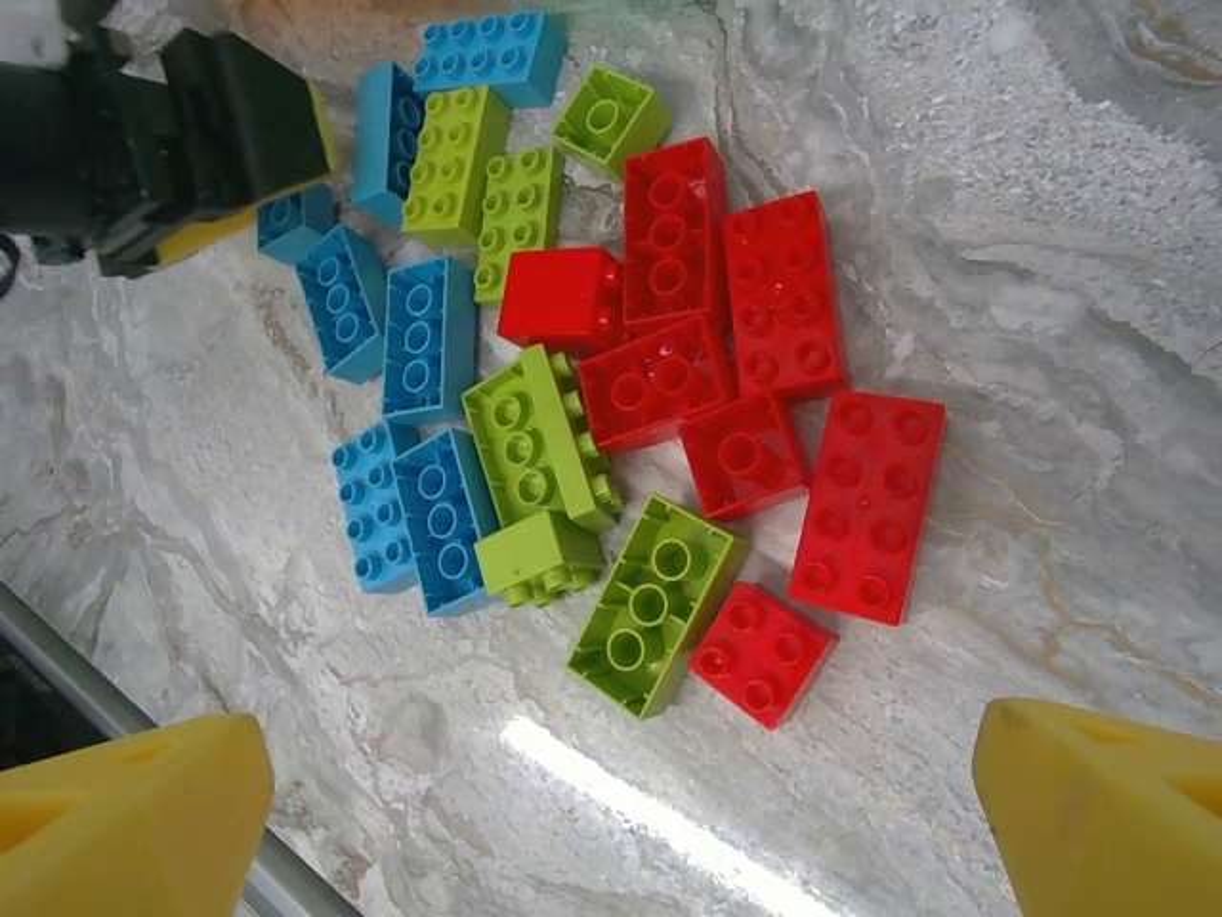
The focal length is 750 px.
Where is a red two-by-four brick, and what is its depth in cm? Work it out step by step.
Location: (875, 467)
Edge pixels: (844, 612), (890, 397)
Size in the image = sqrt((890 - 844)**2 + (612 - 397)**2) = 220 px
Actual size ~ 6.3 cm
Distance from the camera = focal length * actual size / size in the image = 750 * 6.3 / 220 = 21.5 cm
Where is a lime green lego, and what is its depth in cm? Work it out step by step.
Location: (676, 568)
Edge pixels: (606, 585), (701, 634)
Size in the image = sqrt((701 - 606)**2 + (634 - 585)**2) = 107 px
Actual size ~ 3.5 cm
Distance from the camera = focal length * actual size / size in the image = 750 * 3.5 / 107 = 24.5 cm
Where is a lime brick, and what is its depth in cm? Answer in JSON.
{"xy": [524, 182], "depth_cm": 30.5}
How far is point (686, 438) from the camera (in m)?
0.236
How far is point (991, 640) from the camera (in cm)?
20.9
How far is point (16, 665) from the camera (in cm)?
40.9
